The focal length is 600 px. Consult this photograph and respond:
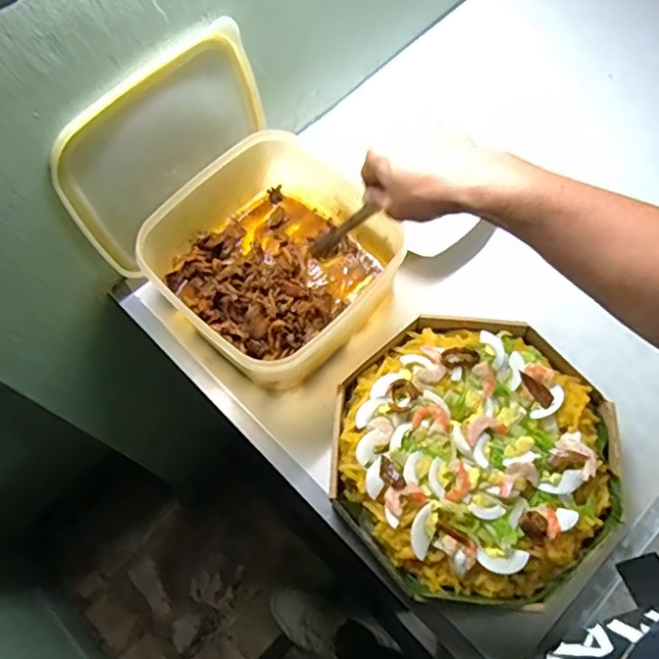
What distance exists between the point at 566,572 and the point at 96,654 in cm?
98.7

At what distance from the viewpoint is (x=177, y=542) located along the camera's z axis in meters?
1.24

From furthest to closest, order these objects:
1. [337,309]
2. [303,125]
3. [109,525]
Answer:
[109,525] > [303,125] > [337,309]

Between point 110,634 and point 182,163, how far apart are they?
1.00m

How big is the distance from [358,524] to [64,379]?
392 mm

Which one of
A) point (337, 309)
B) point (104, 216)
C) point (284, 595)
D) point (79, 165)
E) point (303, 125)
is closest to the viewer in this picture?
point (79, 165)

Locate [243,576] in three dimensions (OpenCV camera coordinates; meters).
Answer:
(-0.174, 0.501, 1.212)

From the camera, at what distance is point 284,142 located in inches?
24.39

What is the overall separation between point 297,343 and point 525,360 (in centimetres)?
22.0

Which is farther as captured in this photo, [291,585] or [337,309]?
[291,585]

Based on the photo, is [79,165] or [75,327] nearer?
[79,165]

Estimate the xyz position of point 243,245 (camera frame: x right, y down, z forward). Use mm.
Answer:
(-96, -93, 664)

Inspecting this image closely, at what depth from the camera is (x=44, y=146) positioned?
1.555 feet

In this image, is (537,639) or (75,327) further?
(75,327)

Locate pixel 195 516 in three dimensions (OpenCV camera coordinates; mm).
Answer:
(-281, 392, 1252)

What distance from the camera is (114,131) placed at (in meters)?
0.52

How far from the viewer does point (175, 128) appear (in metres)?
0.56

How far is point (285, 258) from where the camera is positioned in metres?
0.64

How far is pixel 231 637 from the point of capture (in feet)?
3.84

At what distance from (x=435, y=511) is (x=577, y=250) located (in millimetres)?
253

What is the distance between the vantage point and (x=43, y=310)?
0.60 metres

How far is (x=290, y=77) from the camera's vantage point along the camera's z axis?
25.43 inches

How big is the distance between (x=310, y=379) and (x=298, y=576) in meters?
0.73
